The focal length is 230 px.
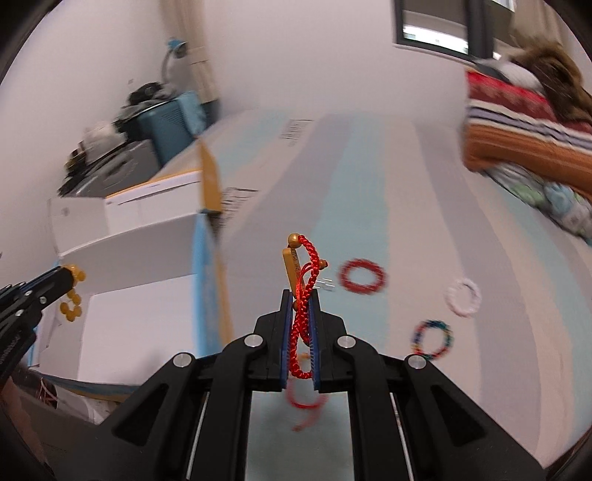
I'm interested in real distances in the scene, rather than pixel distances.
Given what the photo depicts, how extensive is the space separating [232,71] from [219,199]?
0.974m

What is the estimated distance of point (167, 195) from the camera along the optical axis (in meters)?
0.485

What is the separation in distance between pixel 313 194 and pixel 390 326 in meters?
0.362

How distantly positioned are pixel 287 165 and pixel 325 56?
682 millimetres

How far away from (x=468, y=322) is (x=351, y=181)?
0.447m

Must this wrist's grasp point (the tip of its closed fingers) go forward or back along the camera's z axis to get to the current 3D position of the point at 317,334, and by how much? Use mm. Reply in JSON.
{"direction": "back", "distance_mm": 44}

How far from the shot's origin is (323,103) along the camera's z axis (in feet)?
3.261

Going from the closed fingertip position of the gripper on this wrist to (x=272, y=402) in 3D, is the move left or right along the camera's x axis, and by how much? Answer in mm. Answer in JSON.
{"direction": "left", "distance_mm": 36}

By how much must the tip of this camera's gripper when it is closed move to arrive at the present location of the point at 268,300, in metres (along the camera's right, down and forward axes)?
(-0.052, 0.051, 0.203)

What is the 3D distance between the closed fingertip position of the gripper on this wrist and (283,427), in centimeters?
19.1

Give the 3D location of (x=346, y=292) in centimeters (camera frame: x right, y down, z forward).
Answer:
(6.7, 7.7, 33.4)

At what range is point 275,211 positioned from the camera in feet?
1.649

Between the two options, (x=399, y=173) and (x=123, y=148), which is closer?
(x=399, y=173)

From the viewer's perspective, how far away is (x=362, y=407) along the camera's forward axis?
49 mm

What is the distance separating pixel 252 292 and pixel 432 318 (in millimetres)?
278

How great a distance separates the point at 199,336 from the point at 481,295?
0.419m

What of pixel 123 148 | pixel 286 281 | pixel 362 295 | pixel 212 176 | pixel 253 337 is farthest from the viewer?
pixel 123 148

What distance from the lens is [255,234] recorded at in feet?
1.465

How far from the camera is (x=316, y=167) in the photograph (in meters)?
0.659

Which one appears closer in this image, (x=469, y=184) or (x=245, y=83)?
(x=469, y=184)

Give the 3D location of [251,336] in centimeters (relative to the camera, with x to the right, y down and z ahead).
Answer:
(-1.9, 3.6, 8.0)

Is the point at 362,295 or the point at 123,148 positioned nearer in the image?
the point at 362,295

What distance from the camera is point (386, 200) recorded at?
516mm

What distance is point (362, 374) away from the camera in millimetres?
62

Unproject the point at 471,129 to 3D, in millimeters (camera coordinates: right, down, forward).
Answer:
(610, -405, 579)

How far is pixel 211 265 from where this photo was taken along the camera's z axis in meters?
0.291

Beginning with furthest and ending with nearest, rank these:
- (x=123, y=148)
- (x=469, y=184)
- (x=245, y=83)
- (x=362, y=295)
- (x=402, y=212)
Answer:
1. (x=245, y=83)
2. (x=123, y=148)
3. (x=469, y=184)
4. (x=402, y=212)
5. (x=362, y=295)
